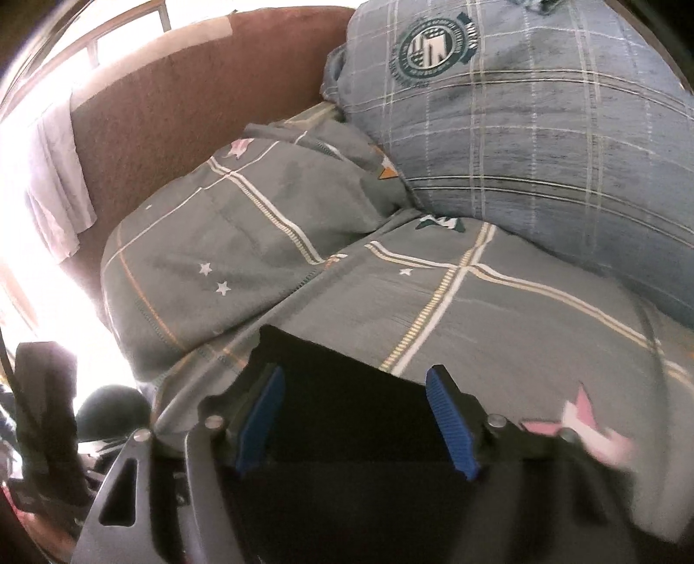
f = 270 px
Is the camera closer to the surface at (x=247, y=181) than to the pants located at (x=347, y=408)? -> no
what's the real distance the surface at (x=298, y=391) to the grey star-print pillow located at (x=243, y=252)
Report lengths in inches. -> Just about 7.7 inches.
How far from the camera would you say the grey star-print pillow located at (x=243, y=252) is? Report lengths in inches. -> I'd say 11.5 inches.
So how far away from us is the surface at (x=135, y=354) in this picture? Report lengths in inches. -> I'd estimate 8.9 inches.
What's the depth to the surface at (x=428, y=172)? Report lengths in inches. -> 13.8 inches, roughly.
Compute the depth of the surface at (x=298, y=391) in camera coordinates. Report lengths in inches. -> Approximately 6.3 inches.
